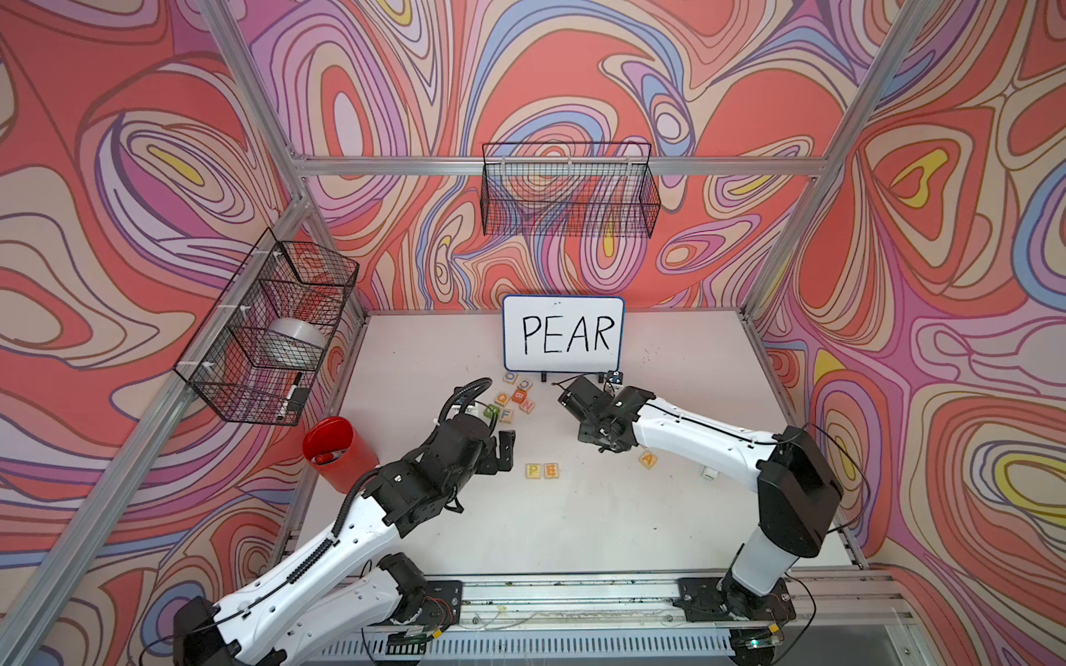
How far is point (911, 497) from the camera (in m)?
0.733
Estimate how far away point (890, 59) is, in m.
0.748
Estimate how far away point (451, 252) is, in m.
1.113
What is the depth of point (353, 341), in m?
1.212
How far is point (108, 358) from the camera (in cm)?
53.1
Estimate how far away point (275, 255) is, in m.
0.811
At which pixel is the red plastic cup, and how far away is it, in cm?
(328, 442), 81.8 cm
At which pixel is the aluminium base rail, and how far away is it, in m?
(630, 621), 0.738 m
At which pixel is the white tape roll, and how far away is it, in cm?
(290, 341), 70.7 cm
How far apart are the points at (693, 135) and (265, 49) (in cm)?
86.2
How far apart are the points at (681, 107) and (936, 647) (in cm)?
109.8
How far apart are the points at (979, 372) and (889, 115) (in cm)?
51.1
